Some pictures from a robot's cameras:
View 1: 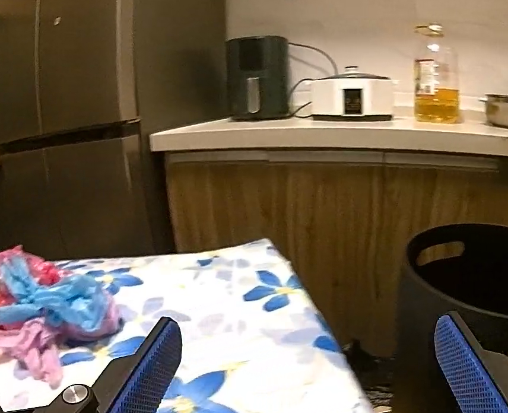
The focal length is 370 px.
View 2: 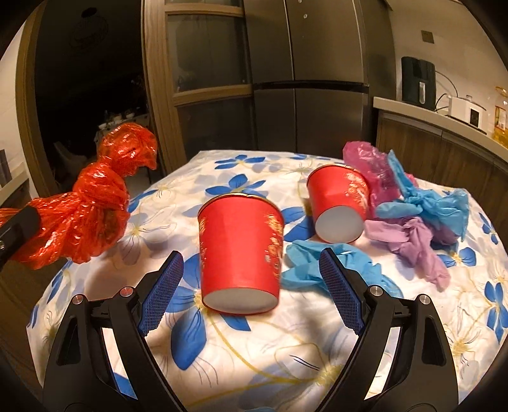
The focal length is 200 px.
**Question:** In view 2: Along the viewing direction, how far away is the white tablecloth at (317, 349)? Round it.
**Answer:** 10 centimetres

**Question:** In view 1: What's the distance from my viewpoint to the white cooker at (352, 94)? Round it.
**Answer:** 101 centimetres

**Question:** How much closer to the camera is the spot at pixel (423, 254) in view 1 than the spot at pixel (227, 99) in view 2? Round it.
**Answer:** 66 centimetres

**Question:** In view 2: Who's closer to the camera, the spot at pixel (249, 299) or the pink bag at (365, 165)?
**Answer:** the spot at pixel (249, 299)

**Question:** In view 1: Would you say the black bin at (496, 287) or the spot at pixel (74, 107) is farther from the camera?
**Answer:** the spot at pixel (74, 107)

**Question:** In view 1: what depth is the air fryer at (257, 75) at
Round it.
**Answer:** 117 centimetres

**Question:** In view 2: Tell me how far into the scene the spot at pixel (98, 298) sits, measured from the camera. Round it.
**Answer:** 13 centimetres

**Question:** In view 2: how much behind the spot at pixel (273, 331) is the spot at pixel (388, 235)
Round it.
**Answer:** 4 centimetres

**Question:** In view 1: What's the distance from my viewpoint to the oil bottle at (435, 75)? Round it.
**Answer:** 99 centimetres

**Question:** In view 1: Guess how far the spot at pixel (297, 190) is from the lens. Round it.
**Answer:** 92 centimetres

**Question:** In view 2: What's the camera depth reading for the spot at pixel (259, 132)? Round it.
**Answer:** 118 centimetres

